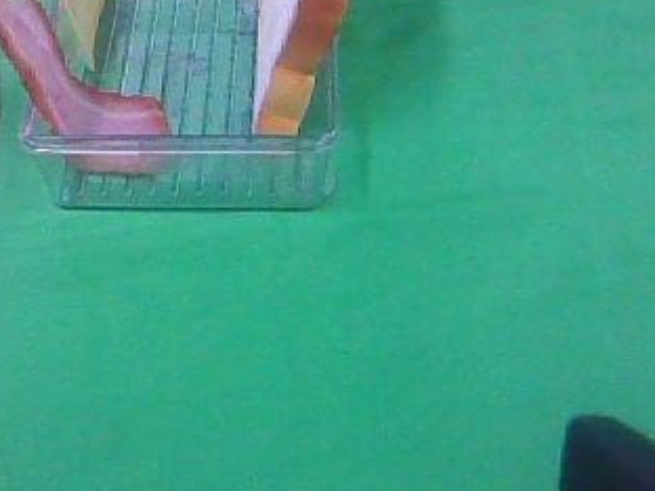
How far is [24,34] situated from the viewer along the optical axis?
0.426 meters

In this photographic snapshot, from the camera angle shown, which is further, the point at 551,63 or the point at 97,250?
the point at 551,63

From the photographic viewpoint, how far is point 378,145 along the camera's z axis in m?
0.485

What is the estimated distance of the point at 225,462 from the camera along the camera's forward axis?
38.3cm

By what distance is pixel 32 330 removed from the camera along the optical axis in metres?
0.416

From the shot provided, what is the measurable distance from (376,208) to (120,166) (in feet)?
0.370

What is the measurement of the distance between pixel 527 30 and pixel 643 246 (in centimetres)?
14.1

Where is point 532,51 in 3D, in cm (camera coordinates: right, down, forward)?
(9.9, -9.5, 52.7)

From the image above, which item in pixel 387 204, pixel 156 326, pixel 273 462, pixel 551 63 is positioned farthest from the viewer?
pixel 551 63

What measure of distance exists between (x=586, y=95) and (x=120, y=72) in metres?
0.223

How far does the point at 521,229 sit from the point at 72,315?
19.2 centimetres

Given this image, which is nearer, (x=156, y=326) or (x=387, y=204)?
(x=156, y=326)

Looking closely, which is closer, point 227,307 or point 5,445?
point 5,445

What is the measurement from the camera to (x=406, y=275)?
0.439 m

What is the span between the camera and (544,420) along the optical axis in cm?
39.8

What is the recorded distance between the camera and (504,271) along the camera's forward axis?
0.441 metres

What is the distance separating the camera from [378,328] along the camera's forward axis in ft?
1.383

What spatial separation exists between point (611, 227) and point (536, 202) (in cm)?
3.2

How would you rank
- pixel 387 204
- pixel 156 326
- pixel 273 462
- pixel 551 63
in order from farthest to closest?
pixel 551 63
pixel 387 204
pixel 156 326
pixel 273 462

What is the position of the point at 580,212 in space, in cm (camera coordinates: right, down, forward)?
(10.6, -1.4, 46.2)

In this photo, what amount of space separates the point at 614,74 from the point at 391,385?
0.207 metres

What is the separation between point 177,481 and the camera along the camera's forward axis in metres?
0.377

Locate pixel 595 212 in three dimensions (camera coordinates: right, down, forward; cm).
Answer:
(11.2, -1.4, 46.2)
